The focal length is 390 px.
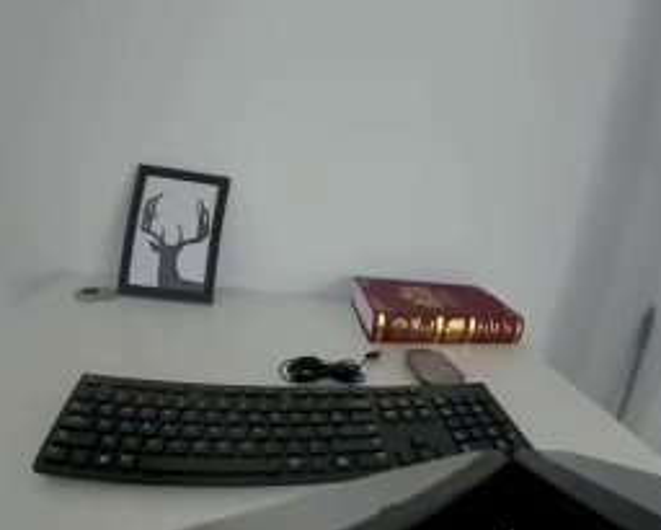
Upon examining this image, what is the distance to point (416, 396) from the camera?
0.419 meters

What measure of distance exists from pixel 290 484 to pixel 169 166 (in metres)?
0.546

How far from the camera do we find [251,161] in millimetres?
683

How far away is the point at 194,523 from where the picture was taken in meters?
0.269

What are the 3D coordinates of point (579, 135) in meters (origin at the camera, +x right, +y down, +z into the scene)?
(0.520, -0.290, 0.696)

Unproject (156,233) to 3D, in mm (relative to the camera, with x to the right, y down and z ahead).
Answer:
(-280, -46, 656)

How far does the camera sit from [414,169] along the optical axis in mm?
702

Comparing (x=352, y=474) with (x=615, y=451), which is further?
(x=615, y=451)

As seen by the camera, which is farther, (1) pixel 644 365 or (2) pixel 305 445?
(1) pixel 644 365

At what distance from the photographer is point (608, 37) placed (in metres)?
0.630

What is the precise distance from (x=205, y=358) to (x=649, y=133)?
1.027 m

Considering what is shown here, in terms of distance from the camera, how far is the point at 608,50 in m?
0.638

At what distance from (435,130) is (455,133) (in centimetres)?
4.2

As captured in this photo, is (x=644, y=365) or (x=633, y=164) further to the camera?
(x=644, y=365)

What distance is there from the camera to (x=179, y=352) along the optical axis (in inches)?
19.60

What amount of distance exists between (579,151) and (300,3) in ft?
2.081

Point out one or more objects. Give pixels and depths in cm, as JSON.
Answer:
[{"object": "keyboard", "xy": [272, 427], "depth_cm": 36.1}, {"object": "mouse", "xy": [437, 363], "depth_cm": 51.3}]

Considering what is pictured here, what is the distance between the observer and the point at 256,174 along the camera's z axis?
0.690 meters
